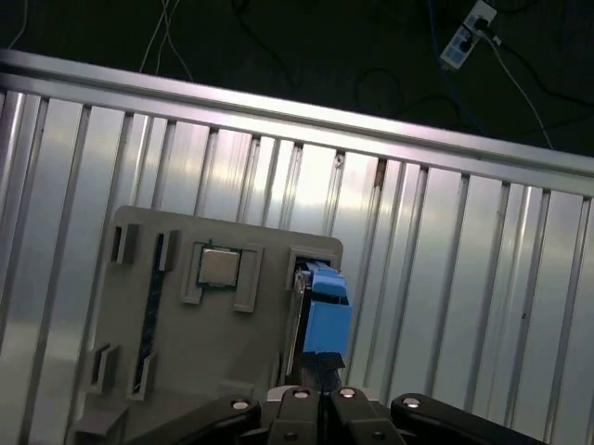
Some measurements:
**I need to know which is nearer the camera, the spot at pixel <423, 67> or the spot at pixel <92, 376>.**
The spot at pixel <92, 376>

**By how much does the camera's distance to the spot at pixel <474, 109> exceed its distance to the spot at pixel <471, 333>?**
Around 85cm

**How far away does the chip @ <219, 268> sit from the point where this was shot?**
Around 32cm

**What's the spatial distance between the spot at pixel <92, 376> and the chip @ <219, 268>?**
Around 14cm

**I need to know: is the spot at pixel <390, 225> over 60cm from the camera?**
No

